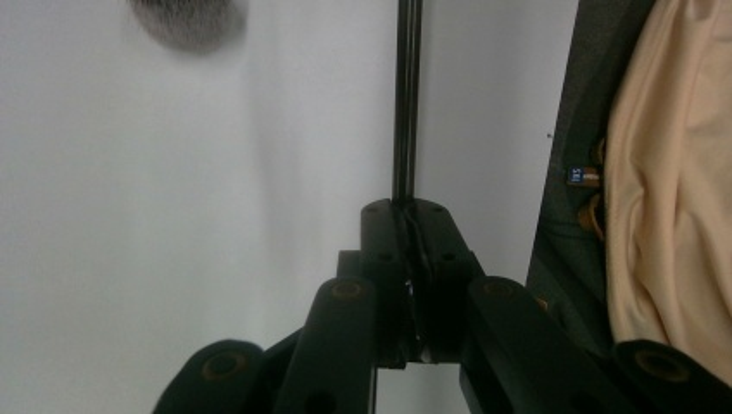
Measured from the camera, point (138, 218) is 16cm away.
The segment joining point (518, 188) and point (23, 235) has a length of 22cm.
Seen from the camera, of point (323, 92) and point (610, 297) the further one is point (610, 297).
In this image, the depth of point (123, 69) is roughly 15cm.
